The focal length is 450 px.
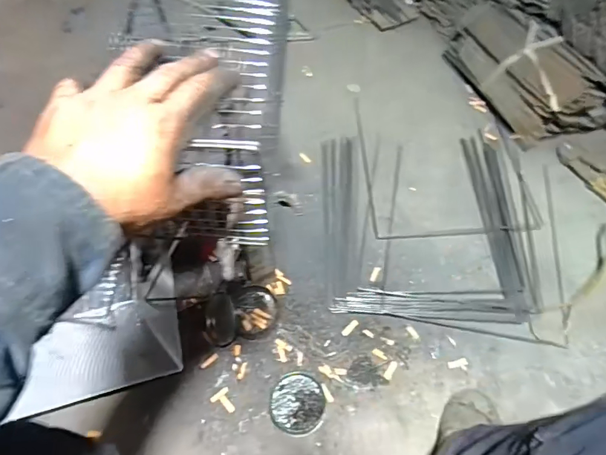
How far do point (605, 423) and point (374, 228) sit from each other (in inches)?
24.54

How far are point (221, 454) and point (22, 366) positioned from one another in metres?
0.62

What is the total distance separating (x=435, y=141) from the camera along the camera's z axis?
3.487 feet

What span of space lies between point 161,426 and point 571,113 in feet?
3.42

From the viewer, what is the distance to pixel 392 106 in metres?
1.12

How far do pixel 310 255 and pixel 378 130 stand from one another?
1.228ft

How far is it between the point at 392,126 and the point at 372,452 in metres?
0.72

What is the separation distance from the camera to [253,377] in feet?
2.65

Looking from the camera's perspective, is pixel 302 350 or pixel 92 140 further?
pixel 302 350

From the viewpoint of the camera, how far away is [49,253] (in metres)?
0.21

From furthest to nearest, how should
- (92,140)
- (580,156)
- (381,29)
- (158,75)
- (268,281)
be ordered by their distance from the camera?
1. (381,29)
2. (580,156)
3. (268,281)
4. (158,75)
5. (92,140)

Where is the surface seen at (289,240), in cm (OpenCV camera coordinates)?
(-2.9, 2.8, 95.5)

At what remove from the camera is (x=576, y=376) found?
2.636 feet

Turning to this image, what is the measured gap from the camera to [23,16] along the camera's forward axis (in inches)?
28.62

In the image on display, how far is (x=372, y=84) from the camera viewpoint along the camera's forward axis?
3.789ft

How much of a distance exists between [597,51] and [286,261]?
0.78 meters

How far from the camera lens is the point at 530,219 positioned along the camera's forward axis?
3.155 feet

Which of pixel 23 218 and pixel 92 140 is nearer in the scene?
pixel 23 218

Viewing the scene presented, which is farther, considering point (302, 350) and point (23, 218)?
point (302, 350)

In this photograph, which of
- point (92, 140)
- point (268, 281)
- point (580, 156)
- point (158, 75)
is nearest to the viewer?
point (92, 140)

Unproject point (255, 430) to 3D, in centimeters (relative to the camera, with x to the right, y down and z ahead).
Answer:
(-8.0, 34.2, 75.1)

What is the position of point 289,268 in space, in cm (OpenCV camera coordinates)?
(-2.7, 8.5, 91.4)

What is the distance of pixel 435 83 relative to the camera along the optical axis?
1.15 metres
